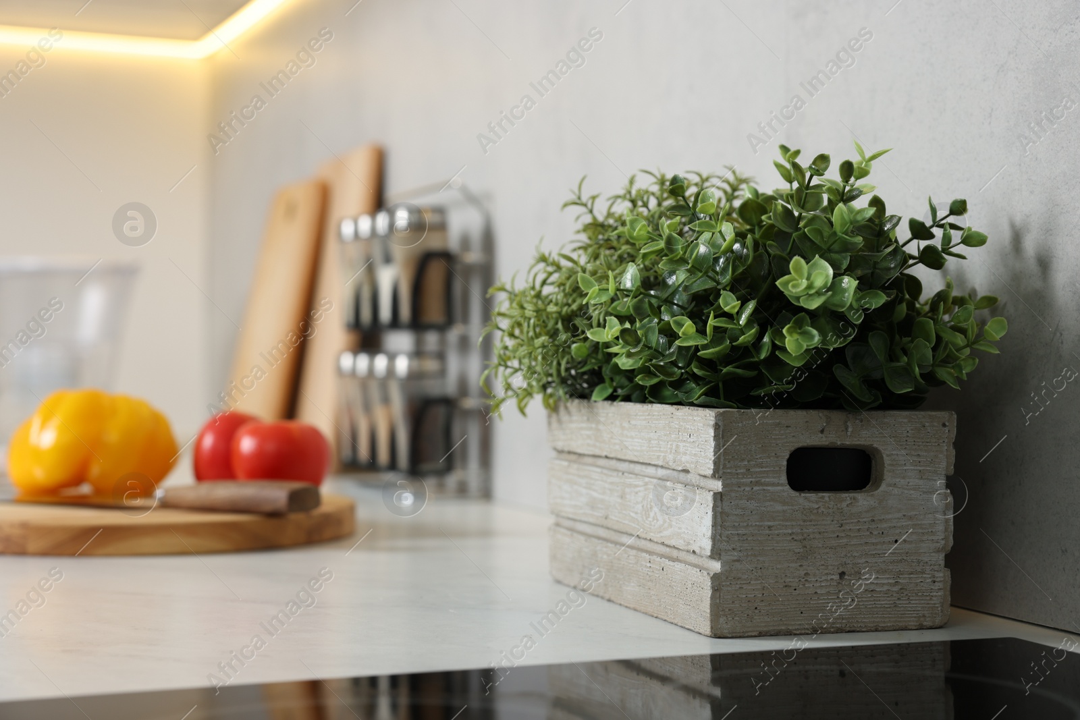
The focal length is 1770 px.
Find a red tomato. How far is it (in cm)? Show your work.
Position in the image: (280, 453)
Opposite edges: (232, 449), (329, 455)
Size in the image = sqrt((329 - 232)^2 + (455 - 449)^2) = 97 px
Actual size ≈ 6.9 cm
Depth = focal length * actual size / size in the image = 1770 * 6.9 / 97 = 125.9 cm
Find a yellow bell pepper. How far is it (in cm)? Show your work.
Position in the image: (90, 444)
Opposite edges: (8, 450), (172, 435)
Size in the image = sqrt((172 - 8)^2 + (450 - 435)^2) = 165 px
Actual size ≈ 11.4 cm
Depth = focal length * actual size / size in the image = 1770 * 11.4 / 165 = 122.3 cm
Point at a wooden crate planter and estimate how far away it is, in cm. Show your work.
Position in the image: (748, 521)
Opposite edges: (551, 496), (950, 538)
Size in the image = sqrt((950 - 551)^2 + (538 - 496)^2) = 401 px
Actual size ≈ 20.9 cm
Depth = focal length * actual size / size in the image = 1770 * 20.9 / 401 = 92.3 cm
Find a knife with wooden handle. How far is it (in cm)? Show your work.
Position in the image: (204, 498)
Opposite edges: (14, 500), (318, 496)
Size in the image = sqrt((318 - 14)^2 + (500 - 496)^2) = 304 px
Actual size ≈ 20.3 cm
Depth = focal length * actual size / size in the image = 1770 * 20.3 / 304 = 118.2 cm
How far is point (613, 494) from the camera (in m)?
0.990
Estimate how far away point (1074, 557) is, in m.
0.931
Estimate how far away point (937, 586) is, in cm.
93.9
